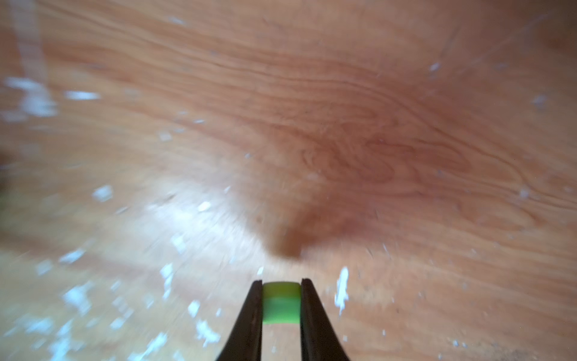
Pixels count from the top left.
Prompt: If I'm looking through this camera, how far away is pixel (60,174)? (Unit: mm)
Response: 99 millimeters

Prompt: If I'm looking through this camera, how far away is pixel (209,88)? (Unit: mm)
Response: 88 millimeters

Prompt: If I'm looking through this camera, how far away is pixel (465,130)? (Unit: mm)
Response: 94 millimeters

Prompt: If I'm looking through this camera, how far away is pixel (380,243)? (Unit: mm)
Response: 112 millimeters

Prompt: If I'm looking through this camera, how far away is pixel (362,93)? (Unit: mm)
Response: 89 millimeters

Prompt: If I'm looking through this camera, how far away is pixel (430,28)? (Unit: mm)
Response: 82 millimeters

